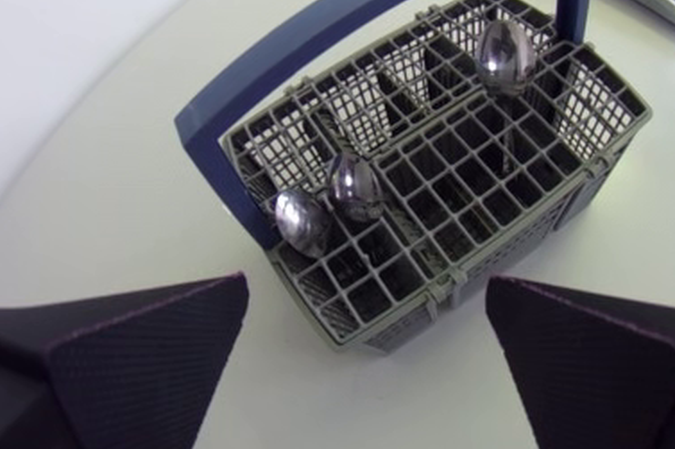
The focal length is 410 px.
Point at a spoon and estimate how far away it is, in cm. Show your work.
Position in the image: (301, 215)
Edges: (275, 199), (326, 241)
Apparent size = √((326 - 275)² + (241 - 199)²) = 66 px
Real size ≈ 3.1 cm
Depth = focal length × real size / apparent size = 410 × 3.1 / 66 = 19.3 cm
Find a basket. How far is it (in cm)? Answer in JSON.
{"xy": [405, 110], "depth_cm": 23.3}
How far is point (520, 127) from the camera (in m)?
0.202
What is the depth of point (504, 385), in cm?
24.8
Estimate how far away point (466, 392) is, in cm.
25.1
